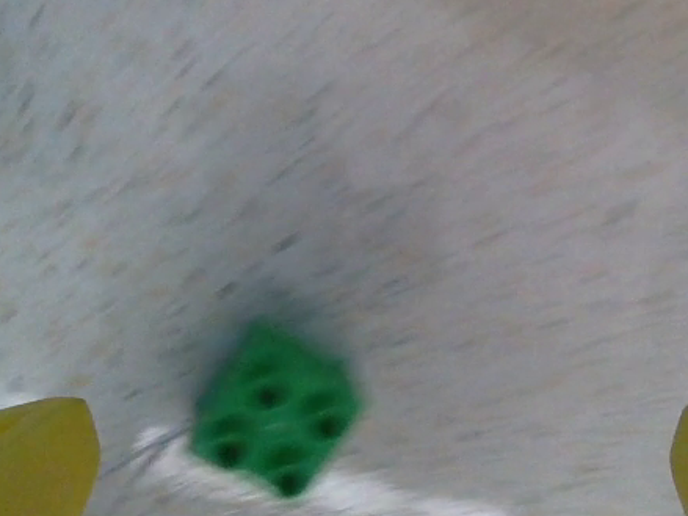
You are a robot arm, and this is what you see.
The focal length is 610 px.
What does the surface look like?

It is a pale greyish surface with small darker and tan speckles.

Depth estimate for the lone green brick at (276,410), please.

5.7 inches.

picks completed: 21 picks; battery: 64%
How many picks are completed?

21 picks

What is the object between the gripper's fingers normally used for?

It looks like a toy building brick, used for snapping together with others to build things.

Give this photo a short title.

Green block between yellow fingertips

